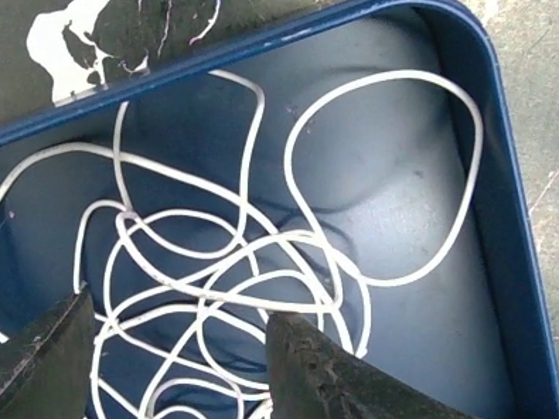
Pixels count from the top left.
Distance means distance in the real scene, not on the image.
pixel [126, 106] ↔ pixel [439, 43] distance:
9.5 centimetres
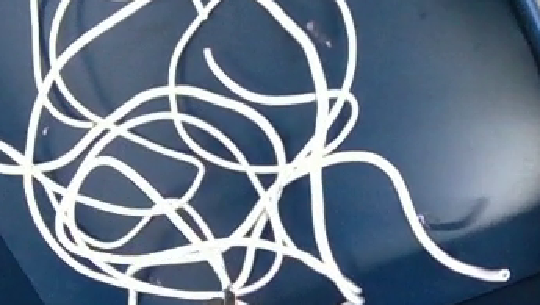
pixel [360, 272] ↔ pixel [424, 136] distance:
4.8 centimetres
